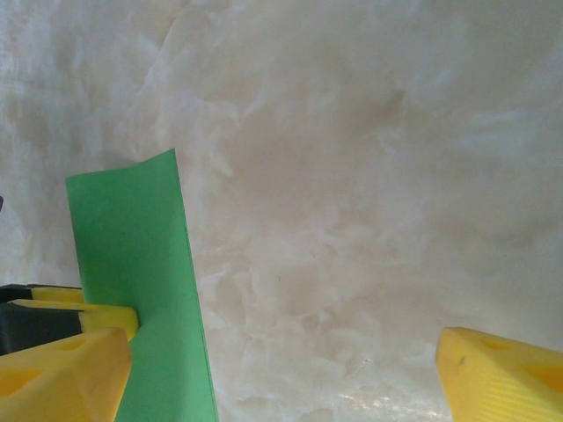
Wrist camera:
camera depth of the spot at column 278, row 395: 16.2 cm
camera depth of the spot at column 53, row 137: 29.5 cm
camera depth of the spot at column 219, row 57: 16.9 cm
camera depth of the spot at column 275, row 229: 15.6 cm
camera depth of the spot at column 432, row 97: 11.2 cm
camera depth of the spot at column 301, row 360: 15.3 cm
